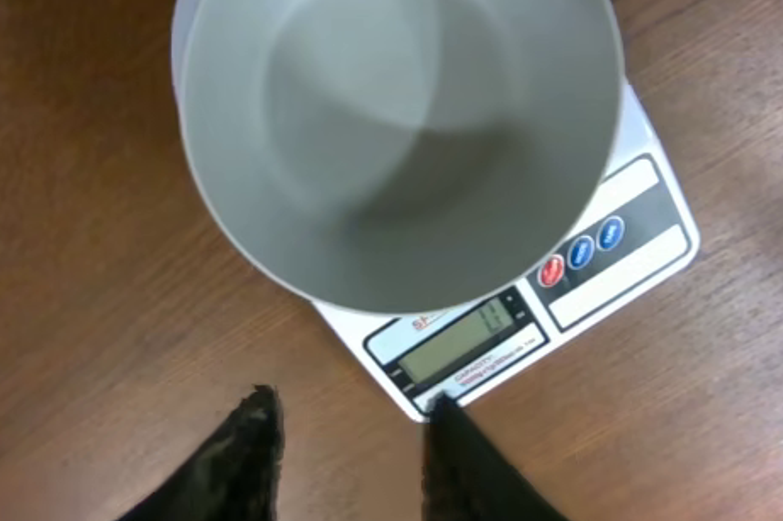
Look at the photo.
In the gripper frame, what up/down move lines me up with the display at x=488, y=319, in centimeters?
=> It's 7.0 centimeters down in the gripper's frame.
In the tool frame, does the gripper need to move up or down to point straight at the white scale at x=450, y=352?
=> It's down.
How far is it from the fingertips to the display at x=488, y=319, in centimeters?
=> The gap is 15.7 centimeters.
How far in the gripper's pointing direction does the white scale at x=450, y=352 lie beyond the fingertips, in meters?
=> I'd say 0.126 meters.
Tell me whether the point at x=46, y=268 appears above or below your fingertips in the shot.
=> The point at x=46, y=268 appears above the fingertips in the shot.
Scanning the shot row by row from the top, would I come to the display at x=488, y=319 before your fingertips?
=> Yes.
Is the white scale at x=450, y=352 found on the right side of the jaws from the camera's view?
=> yes
